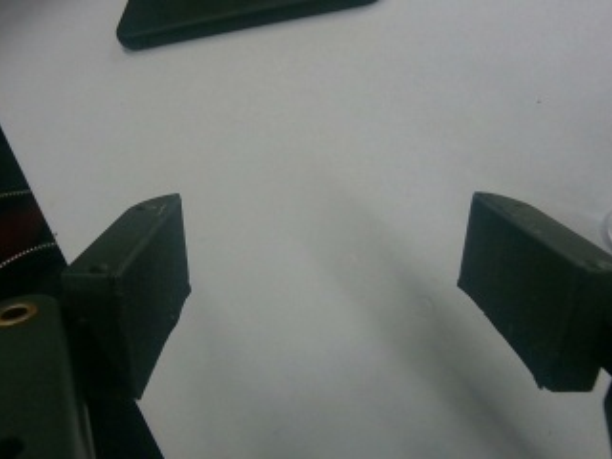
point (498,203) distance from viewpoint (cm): 9
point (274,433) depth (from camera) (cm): 13
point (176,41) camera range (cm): 24
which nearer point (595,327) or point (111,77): point (595,327)
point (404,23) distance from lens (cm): 19
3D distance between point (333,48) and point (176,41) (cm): 10
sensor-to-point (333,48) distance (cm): 20
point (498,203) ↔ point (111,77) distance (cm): 24
